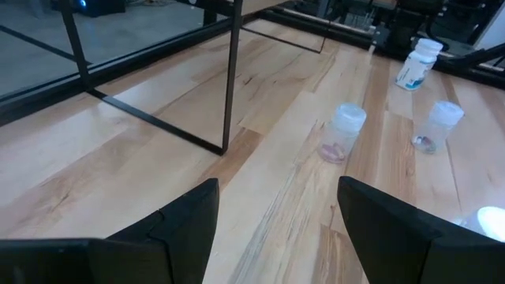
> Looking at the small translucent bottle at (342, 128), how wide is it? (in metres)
My estimate is 0.035 metres.
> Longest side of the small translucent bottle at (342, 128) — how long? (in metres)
I'd say 0.069 metres.
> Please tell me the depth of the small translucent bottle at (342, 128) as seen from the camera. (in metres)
It's roughly 0.263 metres from the lens.
